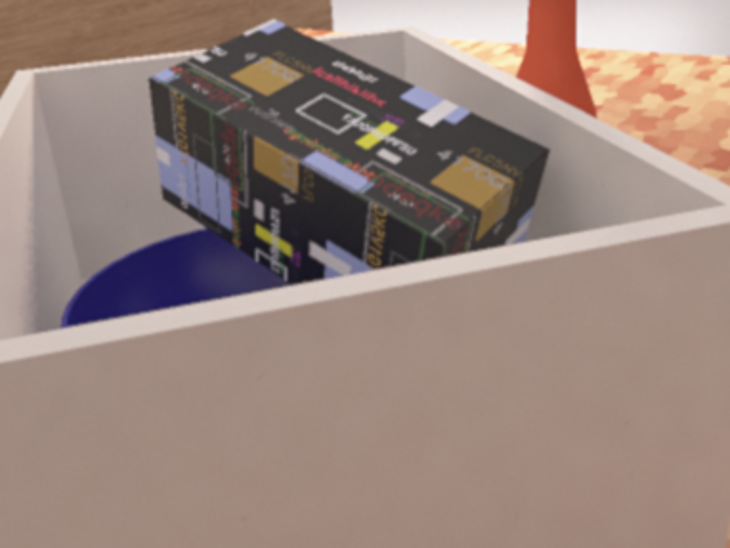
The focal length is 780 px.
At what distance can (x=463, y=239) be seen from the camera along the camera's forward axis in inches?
13.38

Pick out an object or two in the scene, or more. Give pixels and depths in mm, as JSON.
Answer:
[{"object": "box", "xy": [333, 159], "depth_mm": 359}]

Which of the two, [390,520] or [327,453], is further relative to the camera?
[390,520]

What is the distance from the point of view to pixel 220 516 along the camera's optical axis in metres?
0.265

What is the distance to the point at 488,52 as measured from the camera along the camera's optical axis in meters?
1.251

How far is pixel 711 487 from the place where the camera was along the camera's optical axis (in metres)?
0.328

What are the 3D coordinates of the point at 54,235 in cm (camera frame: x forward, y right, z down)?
(53.0, -21.0, -2.6)

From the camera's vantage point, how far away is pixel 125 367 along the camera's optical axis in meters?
0.231

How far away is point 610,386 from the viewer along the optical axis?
0.942ft

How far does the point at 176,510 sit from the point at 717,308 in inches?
7.86

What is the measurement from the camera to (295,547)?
280mm

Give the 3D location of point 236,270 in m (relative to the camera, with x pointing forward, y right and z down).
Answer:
(0.526, -0.086, -0.003)

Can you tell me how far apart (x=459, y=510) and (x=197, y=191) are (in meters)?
0.224

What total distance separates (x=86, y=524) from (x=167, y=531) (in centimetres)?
2.5

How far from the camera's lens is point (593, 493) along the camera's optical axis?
0.309m

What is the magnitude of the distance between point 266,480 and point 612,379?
127 mm
